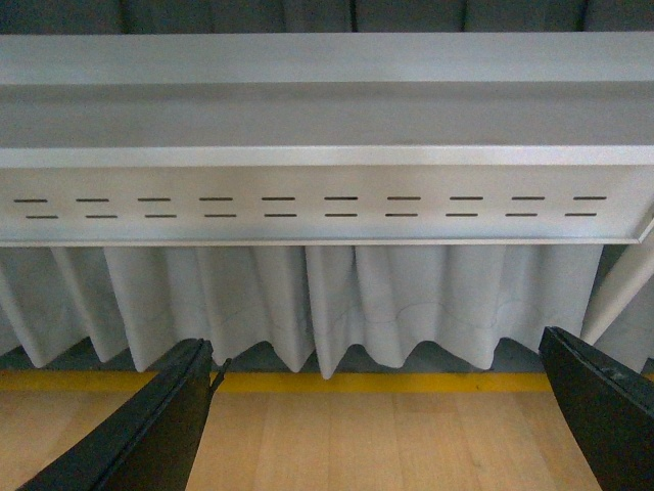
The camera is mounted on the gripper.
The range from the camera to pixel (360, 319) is 74.3 centimetres.
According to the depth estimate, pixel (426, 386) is 83.4 centimetres from the camera.
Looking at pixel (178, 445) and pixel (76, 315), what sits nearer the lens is pixel (178, 445).
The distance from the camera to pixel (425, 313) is 71.4 centimetres.
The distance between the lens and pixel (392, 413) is 77.5 centimetres.
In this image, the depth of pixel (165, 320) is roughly 75.8 centimetres.
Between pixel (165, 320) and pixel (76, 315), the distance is 19.2 centimetres.
